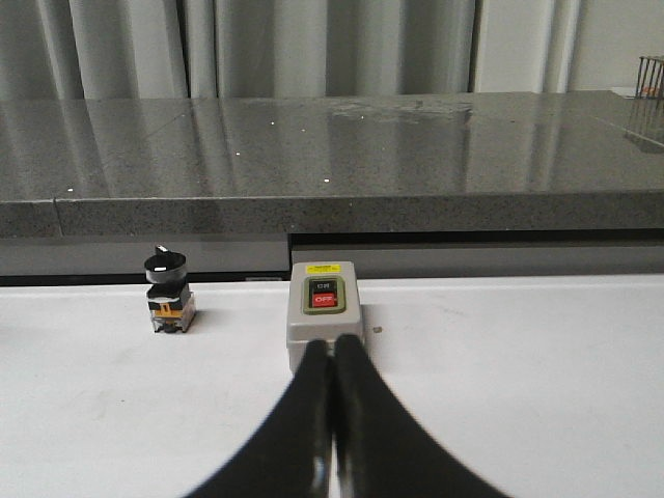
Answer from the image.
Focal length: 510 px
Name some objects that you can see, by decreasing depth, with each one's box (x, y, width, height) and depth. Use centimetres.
1. metal wire rack: [635, 56, 29, 50]; 103.8 cm
2. gray box: [286, 261, 78, 111]; 39.0 cm

